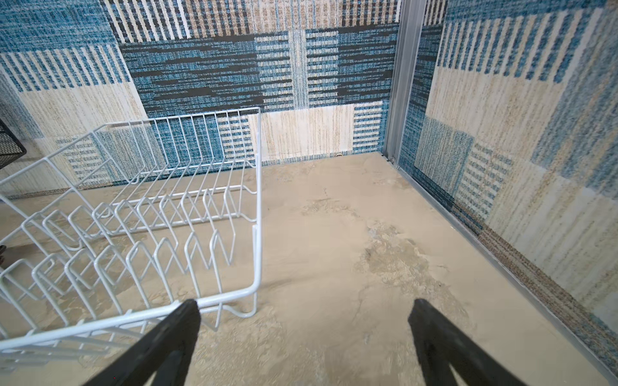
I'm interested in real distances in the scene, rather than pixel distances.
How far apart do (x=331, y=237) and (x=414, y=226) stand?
13.0cm

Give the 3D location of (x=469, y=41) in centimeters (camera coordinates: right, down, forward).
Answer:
(24.4, -20.9, 32.3)

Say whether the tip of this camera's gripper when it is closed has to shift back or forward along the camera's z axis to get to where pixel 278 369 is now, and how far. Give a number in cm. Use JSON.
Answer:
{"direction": "forward", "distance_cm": 10.6}

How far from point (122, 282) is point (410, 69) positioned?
617mm

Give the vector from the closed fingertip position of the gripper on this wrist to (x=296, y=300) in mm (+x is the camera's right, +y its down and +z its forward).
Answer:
(-11, 68, 158)

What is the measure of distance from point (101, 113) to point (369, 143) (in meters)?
0.619

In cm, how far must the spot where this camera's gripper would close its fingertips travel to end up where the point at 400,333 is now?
17.9

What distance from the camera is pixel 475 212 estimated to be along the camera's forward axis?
1.168 ft

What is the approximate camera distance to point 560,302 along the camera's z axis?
0.809ft

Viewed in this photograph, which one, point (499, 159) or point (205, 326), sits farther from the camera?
point (499, 159)

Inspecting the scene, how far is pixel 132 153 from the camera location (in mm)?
507

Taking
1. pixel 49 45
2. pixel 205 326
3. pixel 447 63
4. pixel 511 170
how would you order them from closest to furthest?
pixel 205 326 → pixel 511 170 → pixel 447 63 → pixel 49 45

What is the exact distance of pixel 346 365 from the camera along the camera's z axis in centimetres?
20.2

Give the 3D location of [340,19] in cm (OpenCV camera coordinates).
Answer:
(7.1, -32.5, 44.0)

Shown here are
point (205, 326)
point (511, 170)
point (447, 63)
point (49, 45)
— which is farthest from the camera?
point (49, 45)

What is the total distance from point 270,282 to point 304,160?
1.178 feet

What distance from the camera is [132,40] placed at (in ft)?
1.344

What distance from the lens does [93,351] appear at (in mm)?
217

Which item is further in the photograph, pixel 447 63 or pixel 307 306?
pixel 447 63

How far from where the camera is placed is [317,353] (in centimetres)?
21.0

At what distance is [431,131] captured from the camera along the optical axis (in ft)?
1.431

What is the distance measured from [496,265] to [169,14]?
0.643 m

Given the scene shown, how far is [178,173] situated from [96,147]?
0.173m

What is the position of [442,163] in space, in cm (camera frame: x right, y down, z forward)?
(26.3, -5.0, 41.8)

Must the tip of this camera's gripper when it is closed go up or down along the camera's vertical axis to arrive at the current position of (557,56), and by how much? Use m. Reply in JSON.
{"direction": "up", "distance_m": 0.183}

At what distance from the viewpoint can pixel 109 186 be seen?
1.748 ft
